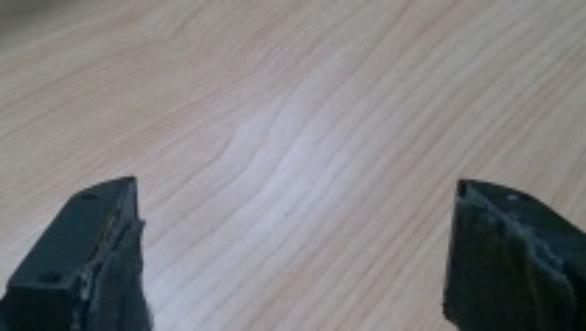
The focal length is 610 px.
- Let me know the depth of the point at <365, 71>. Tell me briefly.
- The range from the camera to the point at <365, 71> is 26 cm.
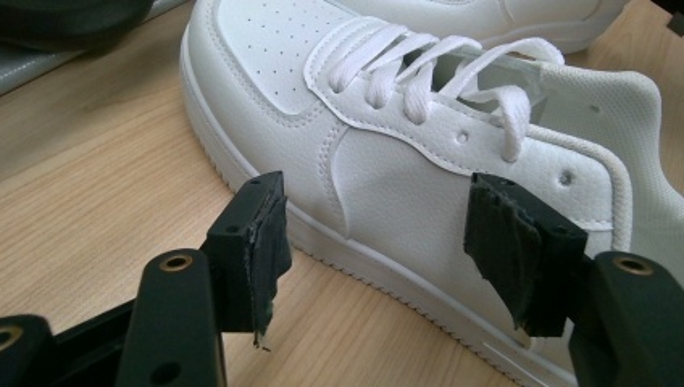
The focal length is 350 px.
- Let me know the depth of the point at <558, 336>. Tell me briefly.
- The range from the camera to the point at <558, 336> is 8 cm.
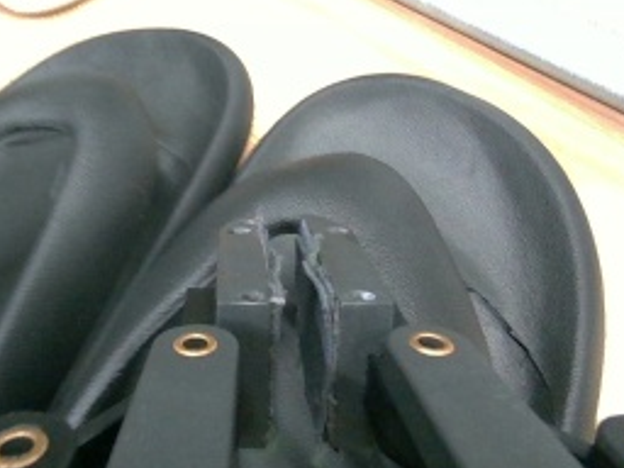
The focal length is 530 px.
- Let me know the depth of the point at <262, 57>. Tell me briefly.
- The range from the camera to the point at <262, 57> is 22 cm.
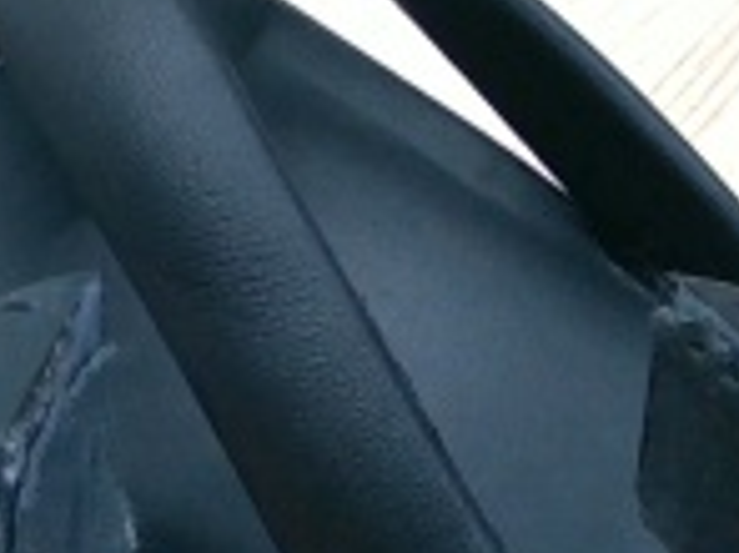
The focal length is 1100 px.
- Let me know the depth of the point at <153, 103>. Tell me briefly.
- The range from the camera to the point at <153, 103> is 13 cm.
